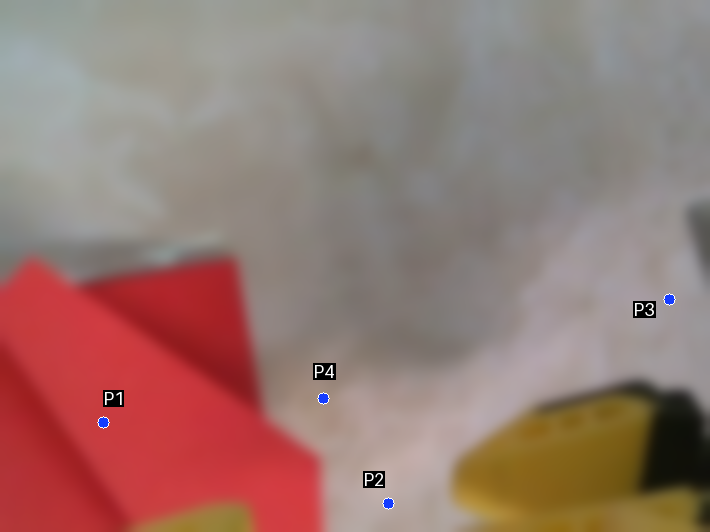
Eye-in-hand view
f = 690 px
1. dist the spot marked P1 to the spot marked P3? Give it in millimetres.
356 mm
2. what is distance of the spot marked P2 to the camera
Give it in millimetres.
257 mm
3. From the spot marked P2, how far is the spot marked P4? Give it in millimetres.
53 mm
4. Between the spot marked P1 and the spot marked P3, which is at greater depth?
the spot marked P3
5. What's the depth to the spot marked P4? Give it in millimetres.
239 mm
